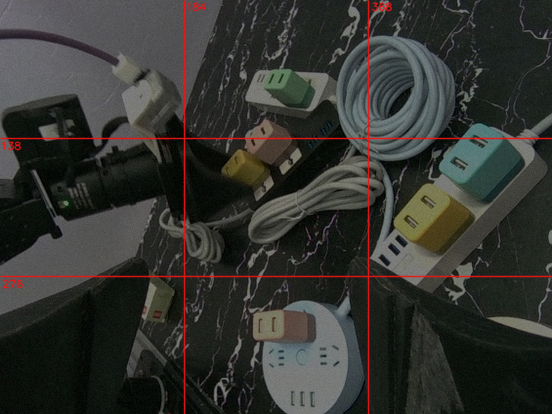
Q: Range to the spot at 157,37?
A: The spot at 157,37 sits about 0.755 m away.
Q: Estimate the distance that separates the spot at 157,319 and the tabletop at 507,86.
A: ~0.545 m
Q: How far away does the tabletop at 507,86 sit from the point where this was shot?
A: I'd estimate 0.329 m.
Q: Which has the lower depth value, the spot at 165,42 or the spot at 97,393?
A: That would be the spot at 97,393.
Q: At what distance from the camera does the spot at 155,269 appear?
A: Somewhere near 0.681 m.
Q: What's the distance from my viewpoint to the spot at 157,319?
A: Roughly 0.598 m from the viewpoint.
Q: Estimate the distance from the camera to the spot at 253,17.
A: About 0.690 m from the camera.
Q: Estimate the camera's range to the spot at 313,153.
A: Close to 0.433 m.
